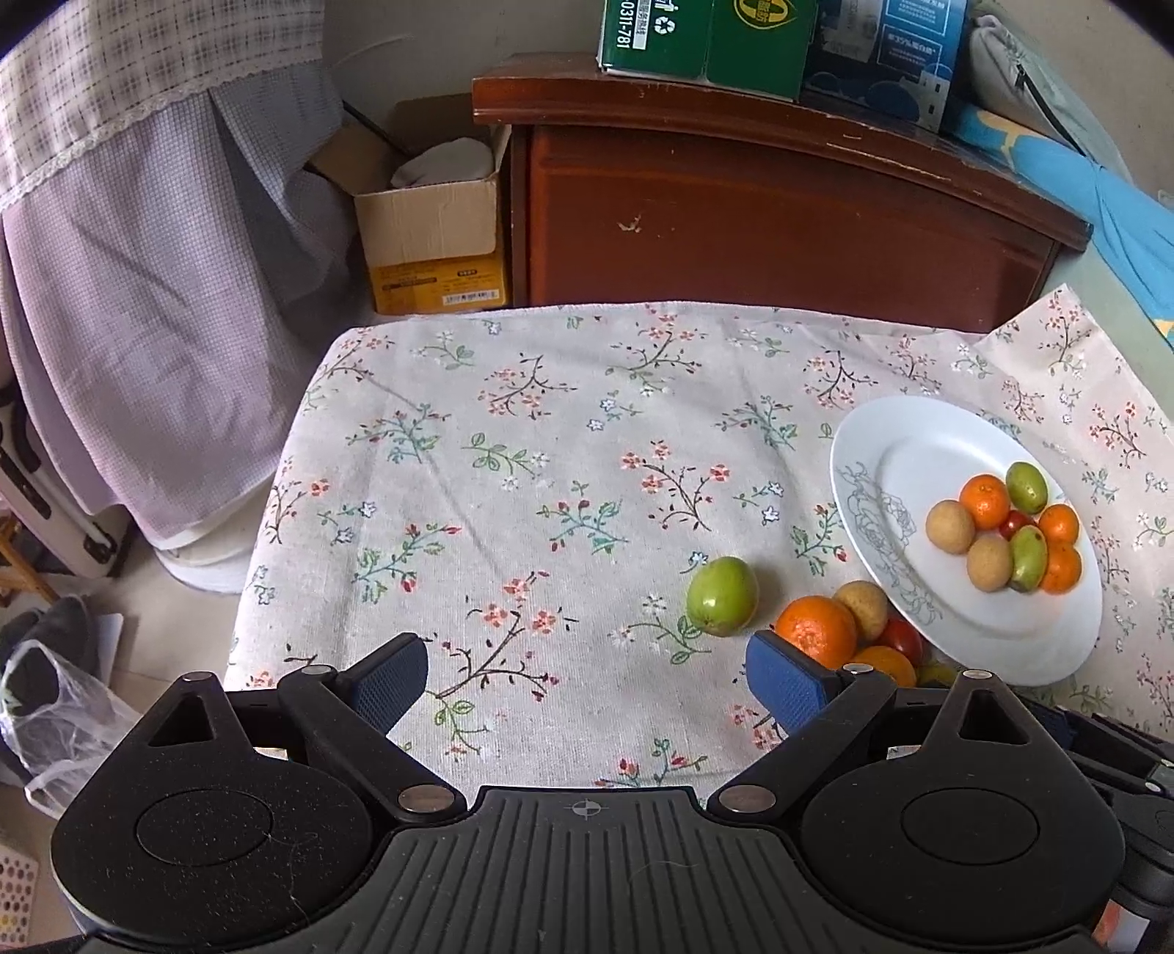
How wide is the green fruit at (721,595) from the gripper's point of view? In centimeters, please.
3.0
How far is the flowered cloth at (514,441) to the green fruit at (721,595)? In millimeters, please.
141
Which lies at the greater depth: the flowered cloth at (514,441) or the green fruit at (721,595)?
flowered cloth
